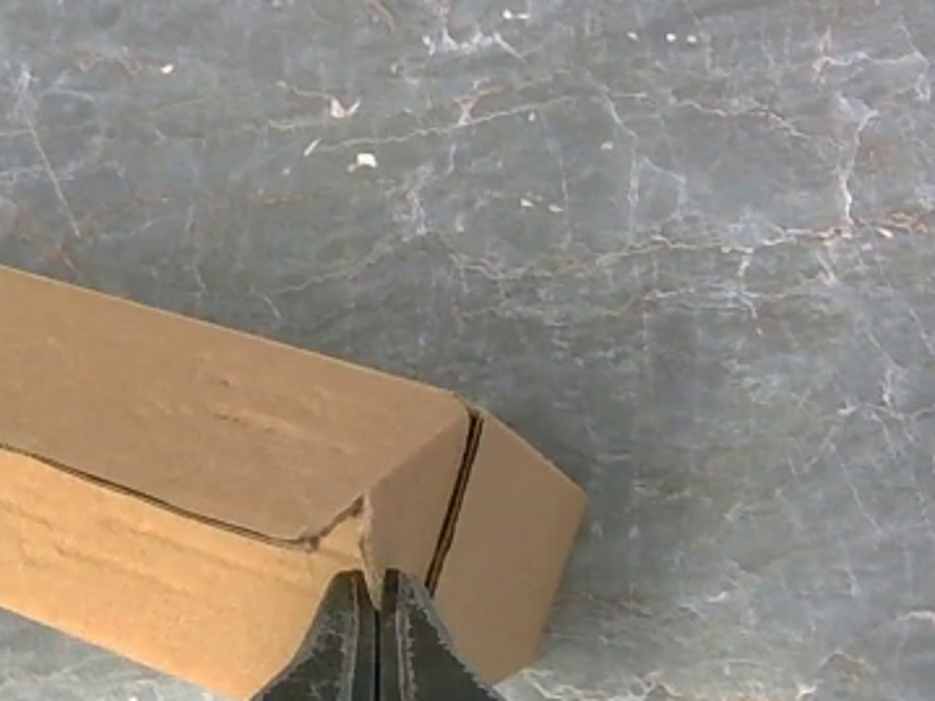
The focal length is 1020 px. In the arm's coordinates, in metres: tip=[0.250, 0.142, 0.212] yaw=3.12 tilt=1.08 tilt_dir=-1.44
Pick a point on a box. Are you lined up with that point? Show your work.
Box: pixel (149, 480)
Where the gripper would land if lowered vertically: (505, 622)
Gap right in the picture ≈ -0.036 m
Gap up in the picture ≈ 0.019 m
Picture right, in the arm's axes = (cos(yaw), sin(yaw)) = (cos(3.12), sin(3.12)) = (-1.000, 0.022)
Picture up, in the arm's axes = (-sin(yaw), cos(yaw)) = (-0.022, -1.000)
Move = gap right · picture right + gap up · picture up = -0.036 · (-1.000, 0.022) + 0.019 · (-0.022, -1.000) = (0.036, -0.020) m
New position = tip + move = (0.250, 0.142) + (0.036, -0.020) = (0.286, 0.122) m
Length of the move = √(0.036² + (-0.020)²) = 0.041 m
Lined up (within 0.02 m)? 0.041 ≥ 0.02, so no
